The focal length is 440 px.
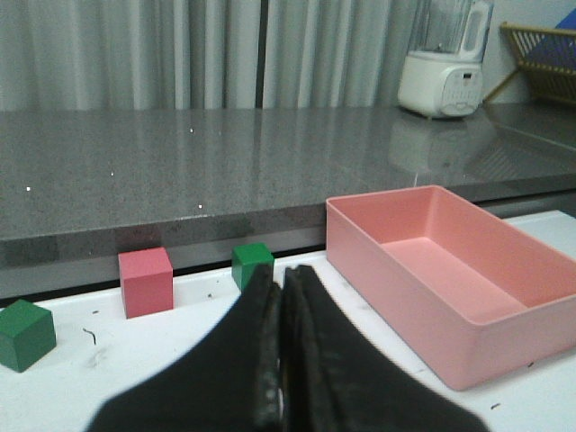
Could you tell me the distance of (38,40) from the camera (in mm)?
1026

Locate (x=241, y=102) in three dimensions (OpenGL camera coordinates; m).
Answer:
(-0.135, 0.268, -1.261)

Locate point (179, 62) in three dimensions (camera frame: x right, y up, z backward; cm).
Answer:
(-28.2, 34.5, -114.6)

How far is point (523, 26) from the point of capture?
5.169 feet

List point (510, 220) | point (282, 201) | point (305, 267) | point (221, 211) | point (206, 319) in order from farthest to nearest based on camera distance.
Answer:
point (510, 220) → point (282, 201) → point (221, 211) → point (206, 319) → point (305, 267)

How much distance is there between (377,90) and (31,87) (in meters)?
0.987

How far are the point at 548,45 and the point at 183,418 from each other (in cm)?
189.6

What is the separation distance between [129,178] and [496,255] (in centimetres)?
60.2

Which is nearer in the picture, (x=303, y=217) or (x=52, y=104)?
(x=303, y=217)

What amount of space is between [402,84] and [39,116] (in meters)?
1.008

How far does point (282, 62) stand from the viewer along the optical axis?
50.20 inches

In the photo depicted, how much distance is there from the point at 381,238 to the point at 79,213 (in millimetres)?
479

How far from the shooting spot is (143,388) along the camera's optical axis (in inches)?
2.45

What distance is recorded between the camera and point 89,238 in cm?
57.7

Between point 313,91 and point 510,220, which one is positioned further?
point 313,91

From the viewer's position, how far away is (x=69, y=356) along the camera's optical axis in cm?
49.9

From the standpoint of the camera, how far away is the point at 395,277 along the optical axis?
21.51 inches

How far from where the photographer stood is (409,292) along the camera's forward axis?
1.725 ft

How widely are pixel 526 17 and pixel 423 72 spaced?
0.622 metres

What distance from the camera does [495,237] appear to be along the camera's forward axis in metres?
0.697

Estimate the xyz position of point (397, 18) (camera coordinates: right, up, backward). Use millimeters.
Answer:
(335, 548, -1372)

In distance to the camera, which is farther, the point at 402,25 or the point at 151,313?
the point at 402,25

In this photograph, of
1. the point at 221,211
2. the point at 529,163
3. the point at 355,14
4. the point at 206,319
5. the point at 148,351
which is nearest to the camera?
the point at 148,351
